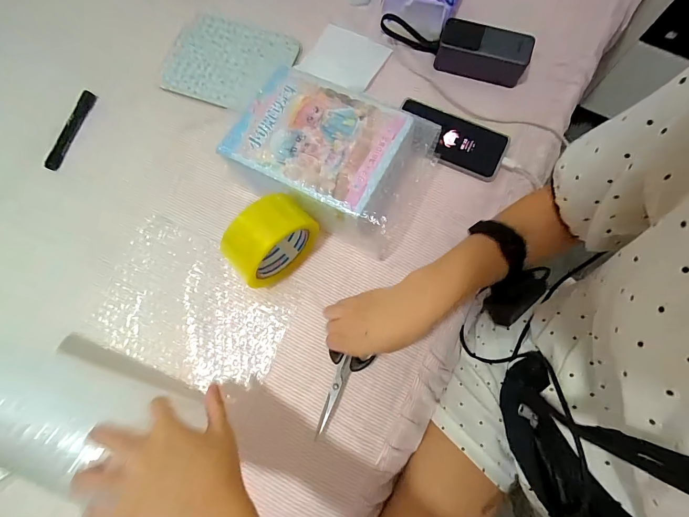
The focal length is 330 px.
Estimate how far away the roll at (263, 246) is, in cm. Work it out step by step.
Edge pixels: (234, 269), (303, 209)
Physical size across the view ≈ 11.2 cm
Size in pixels = √((303 - 234)² + (269 - 209)²) = 91 px
Depth = focal length × physical size / size in pixels = 330 × 11.2 / 91 = 40.6 cm
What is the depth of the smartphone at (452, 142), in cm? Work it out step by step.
Edge pixels: (401, 107), (506, 148)
Physical size across the view ≈ 16.5 cm
Size in pixels = √((506 - 401)² + (148 - 107)²) = 113 px
Depth = focal length × physical size / size in pixels = 330 × 16.5 / 113 = 48.2 cm
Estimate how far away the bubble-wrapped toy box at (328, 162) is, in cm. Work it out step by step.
Edge pixels: (244, 111), (419, 206)
Physical size across the view ≈ 26.4 cm
Size in pixels = √((419 - 244)² + (206 - 111)²) = 199 px
Depth = focal length × physical size / size in pixels = 330 × 26.4 / 199 = 43.8 cm
